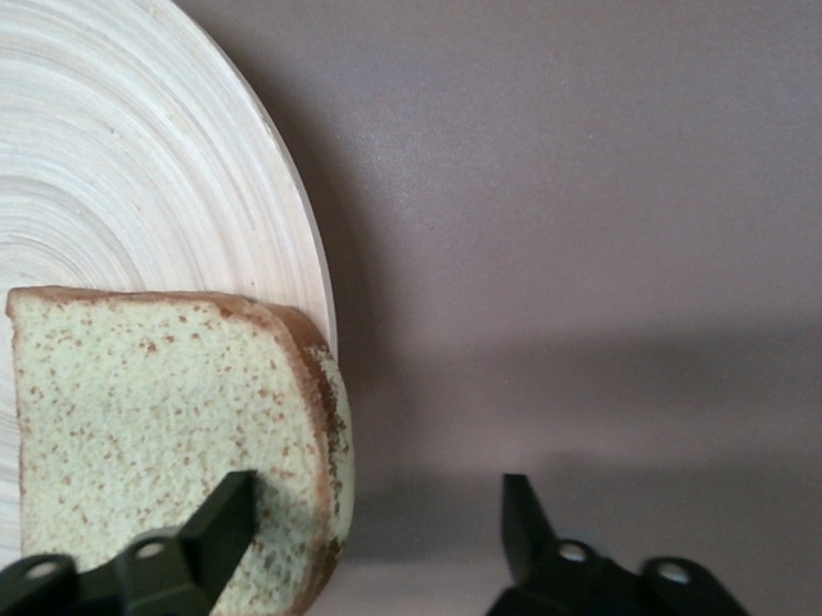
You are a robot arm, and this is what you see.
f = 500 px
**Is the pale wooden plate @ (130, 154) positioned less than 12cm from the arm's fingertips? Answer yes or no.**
no

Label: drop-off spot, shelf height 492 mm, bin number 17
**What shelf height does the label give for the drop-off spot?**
The label gives a shelf height of 492 mm.

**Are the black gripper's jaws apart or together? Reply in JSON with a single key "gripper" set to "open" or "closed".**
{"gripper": "open"}

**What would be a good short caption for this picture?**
Sliced bread on a pale round plate

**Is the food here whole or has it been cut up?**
Cut into slices

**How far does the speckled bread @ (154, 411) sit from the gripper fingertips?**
8cm in a straight line.

